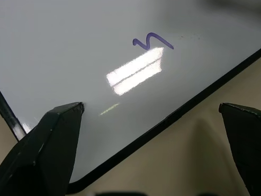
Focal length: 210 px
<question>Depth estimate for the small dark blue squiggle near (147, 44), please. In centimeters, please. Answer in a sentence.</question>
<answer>The range from the camera to the small dark blue squiggle near (147, 44) is 12.0 centimetres.</answer>
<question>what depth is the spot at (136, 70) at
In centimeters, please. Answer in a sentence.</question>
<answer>Looking through the camera, the spot at (136, 70) is about 11.6 centimetres away.</answer>
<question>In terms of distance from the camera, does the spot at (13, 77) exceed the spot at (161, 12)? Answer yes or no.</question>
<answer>No</answer>
